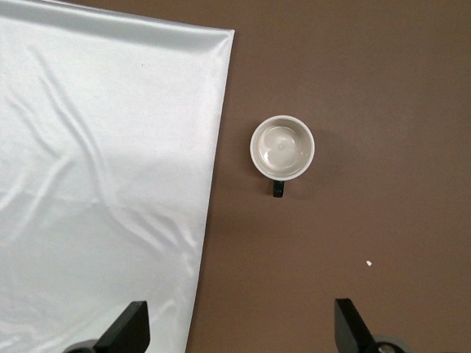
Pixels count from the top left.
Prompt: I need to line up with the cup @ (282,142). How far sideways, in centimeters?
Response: 4.7 centimeters right

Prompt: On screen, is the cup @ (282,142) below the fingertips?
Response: No

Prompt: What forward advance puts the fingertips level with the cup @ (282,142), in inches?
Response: Approx. 15.6 inches

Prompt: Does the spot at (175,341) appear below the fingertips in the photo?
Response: Yes

